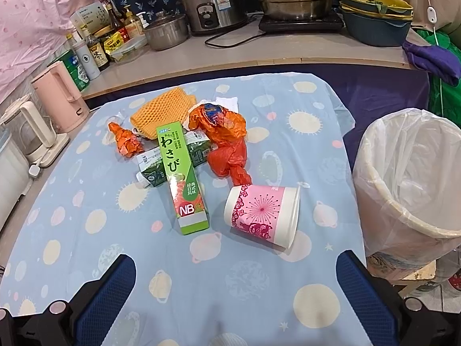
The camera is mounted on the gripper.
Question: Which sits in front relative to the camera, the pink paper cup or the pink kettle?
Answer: pink paper cup

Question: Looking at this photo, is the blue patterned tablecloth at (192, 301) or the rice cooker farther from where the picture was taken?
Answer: rice cooker

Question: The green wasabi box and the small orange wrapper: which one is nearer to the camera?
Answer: green wasabi box

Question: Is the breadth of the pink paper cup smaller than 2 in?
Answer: nope

